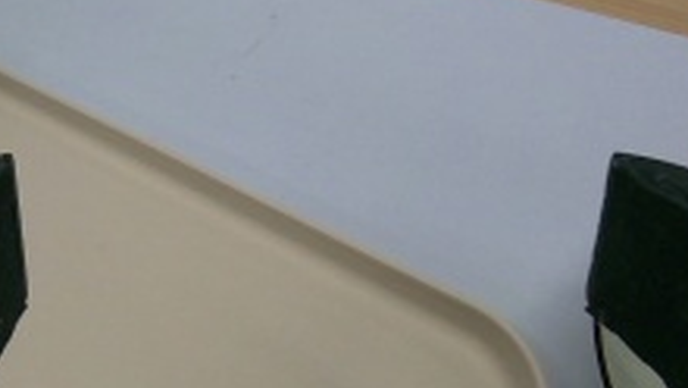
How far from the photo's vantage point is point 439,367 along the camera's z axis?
222mm

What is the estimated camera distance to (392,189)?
283mm

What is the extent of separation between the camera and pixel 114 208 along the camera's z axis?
267 millimetres

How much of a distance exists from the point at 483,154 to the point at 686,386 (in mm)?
217

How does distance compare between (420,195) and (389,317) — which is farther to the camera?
(420,195)

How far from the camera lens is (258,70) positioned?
1.127ft

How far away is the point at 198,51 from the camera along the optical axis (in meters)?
0.36

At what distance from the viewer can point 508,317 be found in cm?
23.9

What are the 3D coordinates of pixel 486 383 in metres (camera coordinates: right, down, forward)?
(0.042, 0.057, 0.219)

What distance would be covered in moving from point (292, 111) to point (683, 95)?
180mm

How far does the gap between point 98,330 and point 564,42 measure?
10.75 inches

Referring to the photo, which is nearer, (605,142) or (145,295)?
(145,295)

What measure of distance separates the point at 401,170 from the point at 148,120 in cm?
12.0

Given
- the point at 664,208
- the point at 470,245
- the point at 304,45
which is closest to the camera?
the point at 664,208

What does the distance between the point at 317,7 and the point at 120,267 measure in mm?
211

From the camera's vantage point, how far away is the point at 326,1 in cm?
39.8

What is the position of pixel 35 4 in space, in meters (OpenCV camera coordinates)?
(-0.191, -0.118, 0.394)

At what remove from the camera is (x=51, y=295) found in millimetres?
234

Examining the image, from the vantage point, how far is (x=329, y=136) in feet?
1.00

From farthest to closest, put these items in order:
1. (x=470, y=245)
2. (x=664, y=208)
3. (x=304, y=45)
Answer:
1. (x=304, y=45)
2. (x=470, y=245)
3. (x=664, y=208)

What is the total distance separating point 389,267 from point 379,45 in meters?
0.16

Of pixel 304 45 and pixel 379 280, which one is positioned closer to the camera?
pixel 379 280

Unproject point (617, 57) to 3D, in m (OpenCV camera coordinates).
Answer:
(0.135, -0.069, 0.358)
